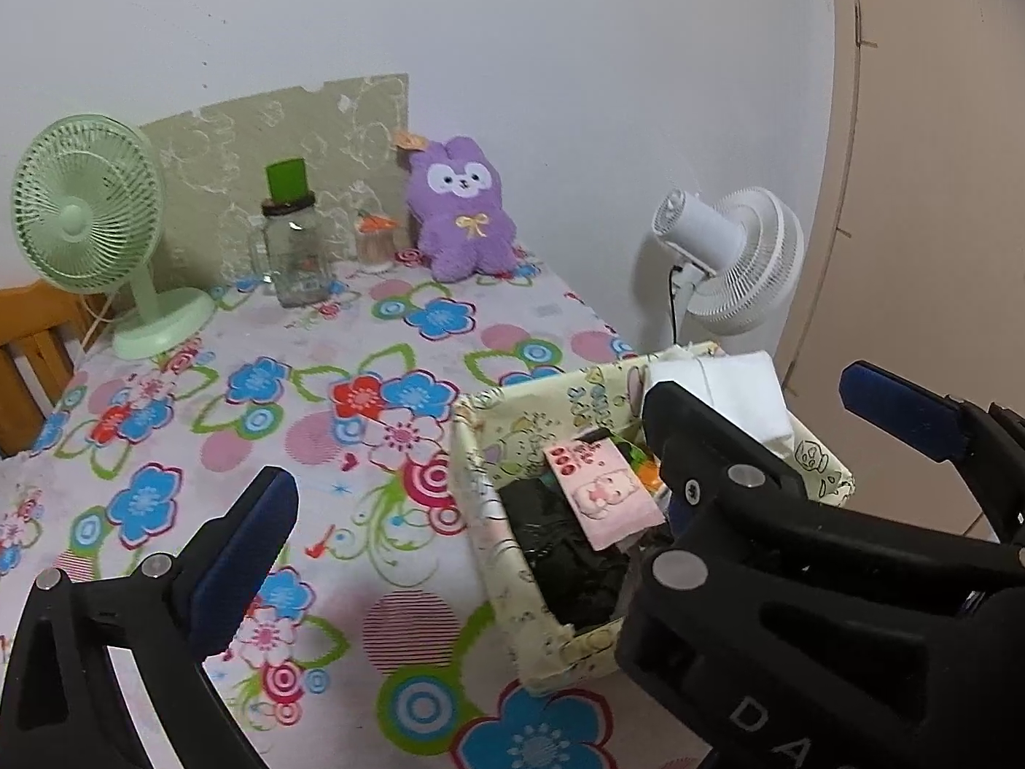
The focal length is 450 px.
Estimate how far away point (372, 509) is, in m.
0.300
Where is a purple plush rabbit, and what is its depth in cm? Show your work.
Location: (453, 193)
Edge pixels: (419, 219), (501, 198)
Size in pixels = √((501 - 419)² + (219 - 198)²) = 85 px
Physical size ≈ 11.8 cm
Depth = focal length × physical size / size in pixels = 450 × 11.8 / 85 = 62.5 cm
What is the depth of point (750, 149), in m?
0.813
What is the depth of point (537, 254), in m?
0.798
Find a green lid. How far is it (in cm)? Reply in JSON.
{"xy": [287, 176], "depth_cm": 47.9}
